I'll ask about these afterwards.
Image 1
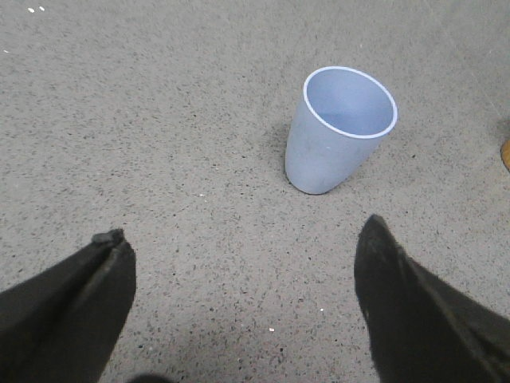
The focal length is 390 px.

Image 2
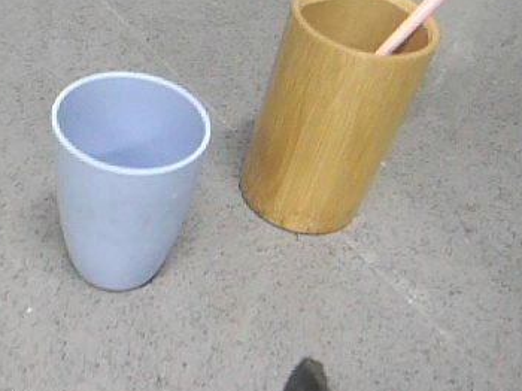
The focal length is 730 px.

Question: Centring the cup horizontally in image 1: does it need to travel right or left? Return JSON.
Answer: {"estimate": "left"}

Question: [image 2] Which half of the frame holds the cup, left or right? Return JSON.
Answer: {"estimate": "left"}

